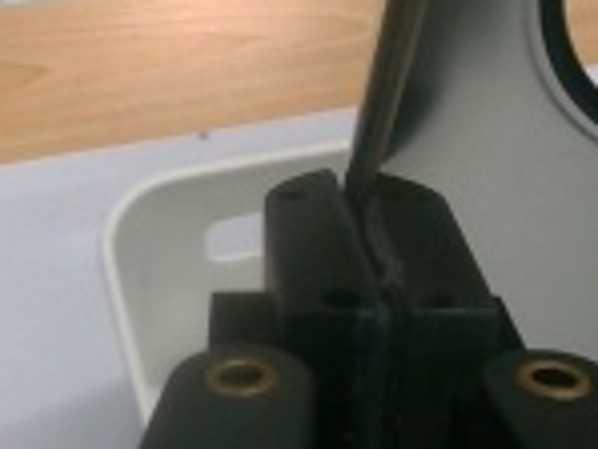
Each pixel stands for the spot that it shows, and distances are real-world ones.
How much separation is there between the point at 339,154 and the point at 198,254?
0.043 m

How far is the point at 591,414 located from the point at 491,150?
6.6cm

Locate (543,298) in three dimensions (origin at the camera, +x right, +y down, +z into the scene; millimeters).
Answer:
(43, 13, 153)

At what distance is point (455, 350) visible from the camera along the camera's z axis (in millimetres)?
87

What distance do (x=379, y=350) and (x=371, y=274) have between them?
0.011m

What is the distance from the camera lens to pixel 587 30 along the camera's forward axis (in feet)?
1.384

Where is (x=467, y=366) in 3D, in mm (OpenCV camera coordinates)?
(17, 15, 88)

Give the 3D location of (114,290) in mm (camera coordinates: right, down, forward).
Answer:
(-41, 15, 193)

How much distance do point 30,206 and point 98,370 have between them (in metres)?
0.070

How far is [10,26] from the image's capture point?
15.18 inches

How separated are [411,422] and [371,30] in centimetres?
33.7

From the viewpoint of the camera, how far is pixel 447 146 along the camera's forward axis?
13.3 cm

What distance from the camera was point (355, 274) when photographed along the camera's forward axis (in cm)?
9.7

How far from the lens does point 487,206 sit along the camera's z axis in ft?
0.464

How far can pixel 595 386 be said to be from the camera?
7.8cm

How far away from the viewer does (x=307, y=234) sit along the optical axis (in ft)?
0.352

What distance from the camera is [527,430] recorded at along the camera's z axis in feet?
0.237
